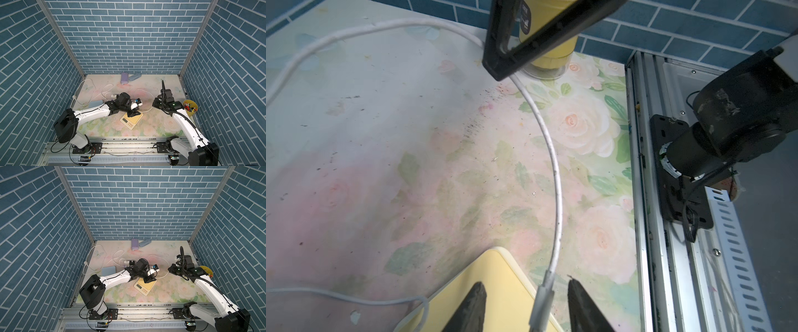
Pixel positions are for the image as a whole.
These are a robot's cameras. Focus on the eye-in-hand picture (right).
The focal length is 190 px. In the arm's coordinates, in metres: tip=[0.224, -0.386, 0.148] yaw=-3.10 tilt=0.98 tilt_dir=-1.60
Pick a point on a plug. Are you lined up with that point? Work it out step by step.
Plug: at (542, 302)
Spot straight below the gripper: (514, 285)
Offset right in the picture ≈ 0.008 m
Offset up in the picture ≈ -0.007 m
Picture right, in the arm's axes = (cos(yaw), sin(yaw)) = (cos(-3.10), sin(-3.10)) = (-0.999, -0.042)
Picture up, in the arm's axes = (-sin(yaw), cos(yaw)) = (0.042, -0.999)
Move = offset right × picture right + offset up × picture up = 0.008 × (-0.999, -0.042) + (-0.007) × (0.042, -0.999) = (-0.008, 0.007) m
New position = tip + move = (0.224, -0.386) + (-0.008, 0.007) = (0.216, -0.379) m
Distance to move = √((-0.008)² + 0.007²) = 0.011 m
Lined up (within 0.02 m)? 0.011 < 0.02, so yes
